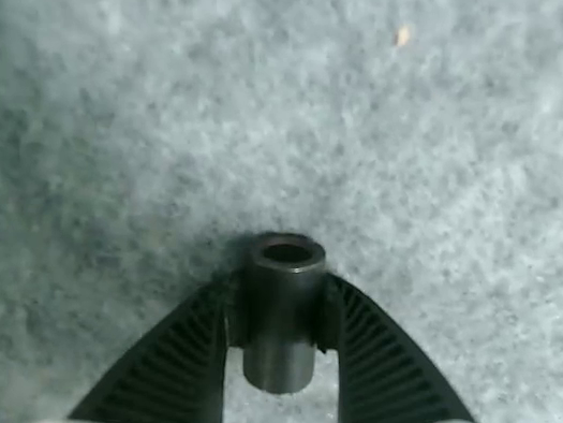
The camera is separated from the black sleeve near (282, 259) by 11.3 cm.
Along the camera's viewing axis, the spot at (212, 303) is 10.8 cm out.
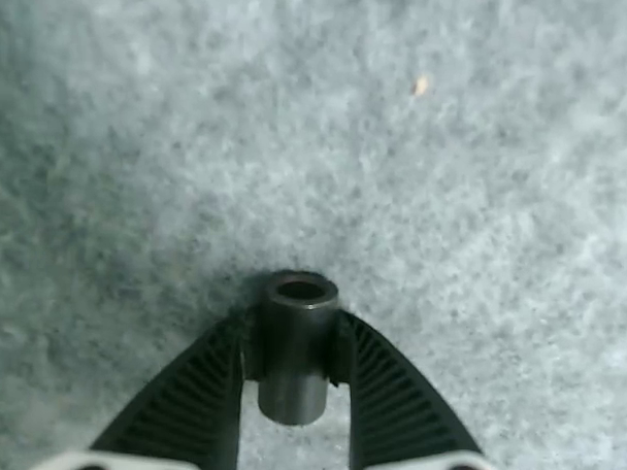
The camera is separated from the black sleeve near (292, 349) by 10.7 cm.
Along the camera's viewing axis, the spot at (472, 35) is 9.1 cm out.
